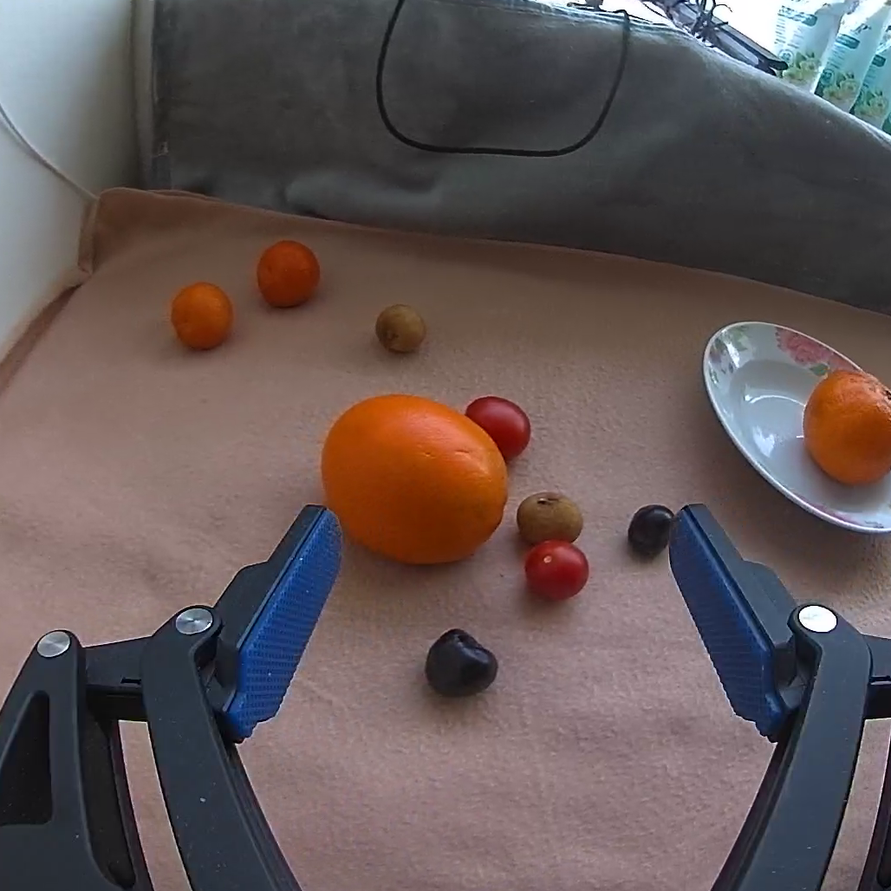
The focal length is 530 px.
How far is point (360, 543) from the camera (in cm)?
19.5
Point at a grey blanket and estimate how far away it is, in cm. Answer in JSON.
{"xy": [720, 168], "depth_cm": 35.4}
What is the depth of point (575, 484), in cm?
25.5
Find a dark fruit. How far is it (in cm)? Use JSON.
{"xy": [460, 668], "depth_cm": 16.0}
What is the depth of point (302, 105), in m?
0.325
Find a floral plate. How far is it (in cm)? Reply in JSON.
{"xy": [764, 371], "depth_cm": 33.8}
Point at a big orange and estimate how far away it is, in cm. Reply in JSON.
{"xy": [412, 477], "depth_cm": 18.1}
